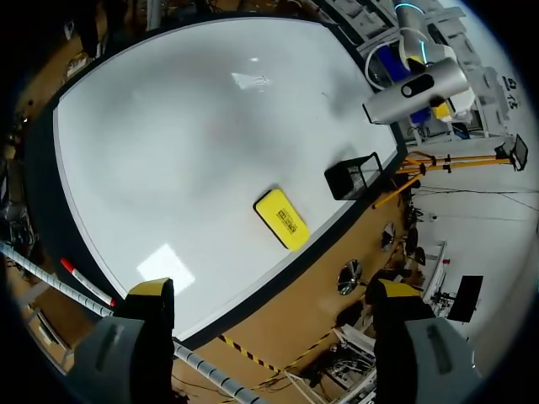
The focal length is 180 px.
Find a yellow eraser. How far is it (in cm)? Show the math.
Location: (274, 208)
Endpoints: (271, 230), (295, 211)
Span in the image = sqrt((295 - 271)^2 + (230 - 211)^2) = 31 px
True span: about 5.3 cm
Distance from the camera = focal length * true span / span in the image = 180 * 5.3 / 31 = 30.8 cm
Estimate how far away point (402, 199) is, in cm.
205.7
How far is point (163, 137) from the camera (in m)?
0.228
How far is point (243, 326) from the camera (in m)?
1.089
